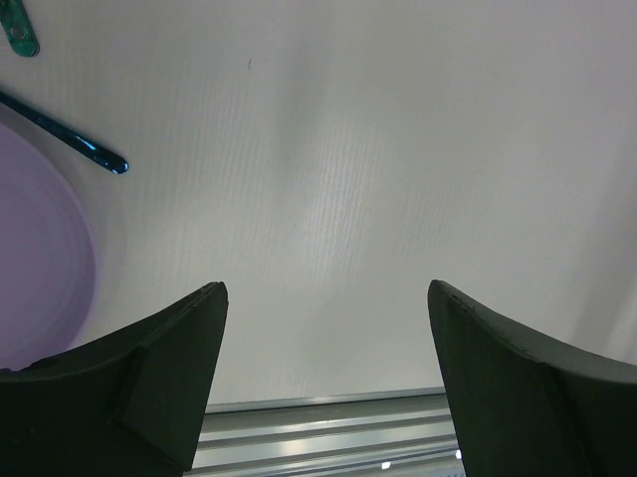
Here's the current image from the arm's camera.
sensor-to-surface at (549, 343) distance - 3 in
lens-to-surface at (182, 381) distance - 4 in
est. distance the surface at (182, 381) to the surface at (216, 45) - 8 in
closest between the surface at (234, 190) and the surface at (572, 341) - The surface at (234, 190)
